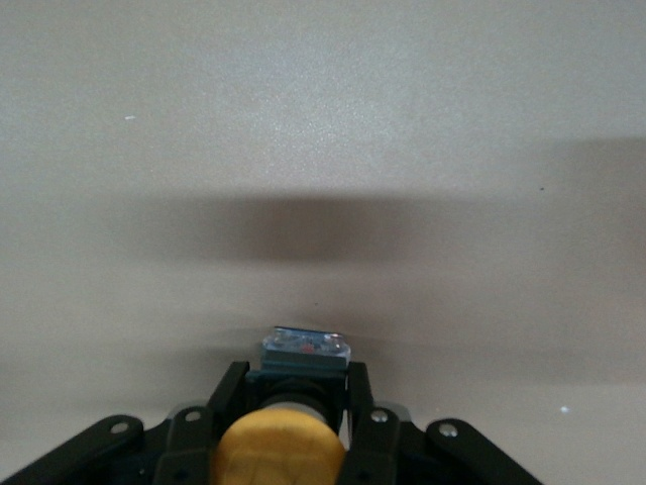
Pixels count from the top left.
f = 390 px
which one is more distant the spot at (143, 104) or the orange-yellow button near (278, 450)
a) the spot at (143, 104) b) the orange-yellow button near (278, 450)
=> a
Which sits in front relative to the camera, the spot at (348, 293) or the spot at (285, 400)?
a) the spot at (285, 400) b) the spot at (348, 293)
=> a
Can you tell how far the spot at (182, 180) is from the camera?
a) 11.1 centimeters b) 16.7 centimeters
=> b
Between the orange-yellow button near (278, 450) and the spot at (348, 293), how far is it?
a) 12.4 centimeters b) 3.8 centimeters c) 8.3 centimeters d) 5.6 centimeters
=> c
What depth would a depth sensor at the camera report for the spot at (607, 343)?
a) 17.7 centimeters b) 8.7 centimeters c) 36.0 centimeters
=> a
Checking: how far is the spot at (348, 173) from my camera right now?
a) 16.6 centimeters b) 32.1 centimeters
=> a
